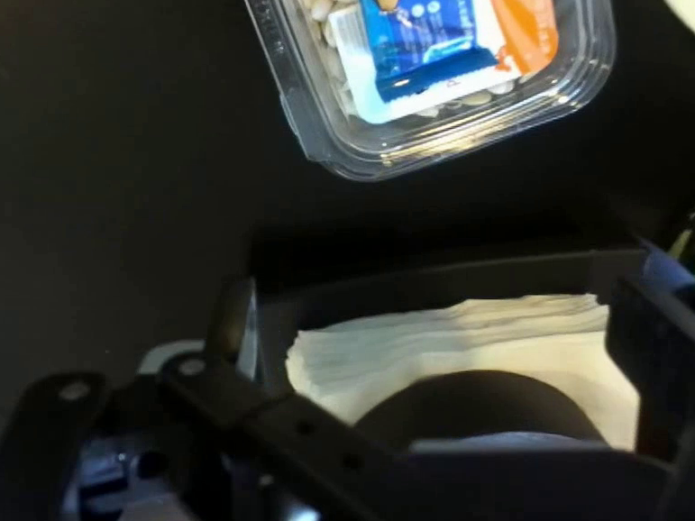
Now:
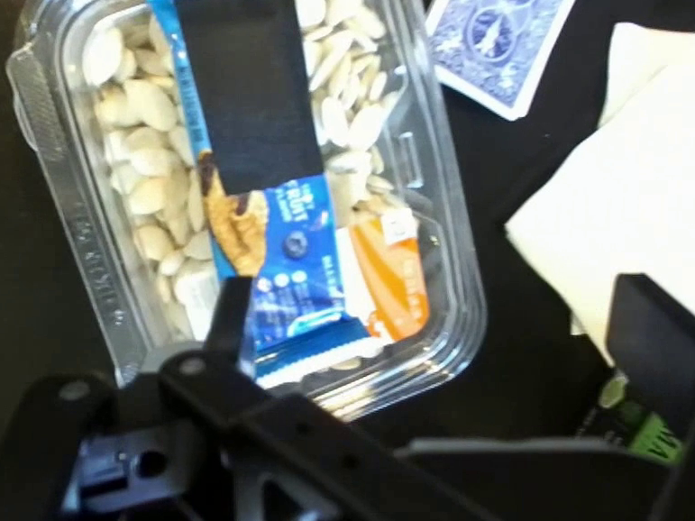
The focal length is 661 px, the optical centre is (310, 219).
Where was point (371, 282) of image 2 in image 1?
[502, 18]
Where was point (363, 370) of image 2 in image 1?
[491, 104]
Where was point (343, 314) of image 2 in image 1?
[474, 43]
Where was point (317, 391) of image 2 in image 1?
[448, 118]
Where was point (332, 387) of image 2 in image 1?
[459, 118]
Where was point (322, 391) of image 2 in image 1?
[453, 118]
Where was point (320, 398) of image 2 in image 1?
[451, 125]
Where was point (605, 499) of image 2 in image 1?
on the gripper
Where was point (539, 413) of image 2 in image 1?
[670, 165]
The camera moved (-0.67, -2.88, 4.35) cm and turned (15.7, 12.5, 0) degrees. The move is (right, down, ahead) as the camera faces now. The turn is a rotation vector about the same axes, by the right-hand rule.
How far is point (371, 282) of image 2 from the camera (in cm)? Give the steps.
Same point in image 1: (502, 18)
Lens distortion: small
Without the rotation = (502, 18) rotated by (-15.7, -12.5, 0) degrees = (347, 209)
Shift in y = 209 - 282 = -73 px
Pixels from centre = 209 - 219 = -10 px
Depth = (focal length × move down - pixels from centre × move ahead) / shift = (661 × (-2.88) - (-10) × 4.35) / (-73) = (-1903.68 - (-43.5)) / (-73) = -1860.18 / (-73) = 25.5 cm
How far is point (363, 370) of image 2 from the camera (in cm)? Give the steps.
Same point in image 1: (491, 104)
Lens distortion: small
Without the rotation = (491, 104) rotated by (-15.7, -12.5, 0) degrees = (341, 288)
Shift in y = 288 - 370 = -82 px
Pixels from centre = 288 - 219 = 69 px
Depth = (focal length × move down - pixels from centre × move ahead) / shift = (661 × (-2.88) - 69 × 4.35) / (-82) = (-1903.68 - 300.15) / (-82) = -2203.83 / (-82) = 26.9 cm
